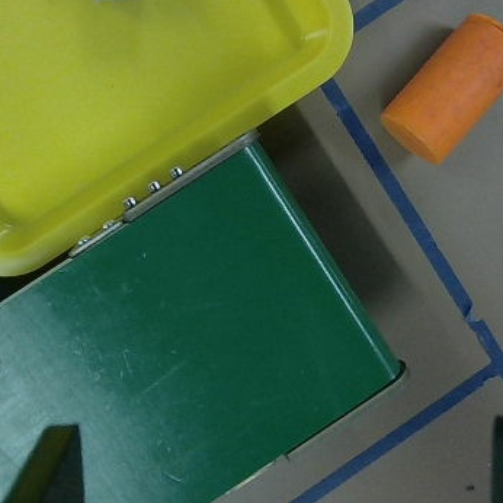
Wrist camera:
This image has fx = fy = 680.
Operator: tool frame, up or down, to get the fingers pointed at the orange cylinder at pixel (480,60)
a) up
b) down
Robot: a)
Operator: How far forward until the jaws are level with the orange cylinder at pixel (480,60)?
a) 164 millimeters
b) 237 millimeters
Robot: b)
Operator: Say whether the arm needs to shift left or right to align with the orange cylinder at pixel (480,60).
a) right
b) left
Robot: a)
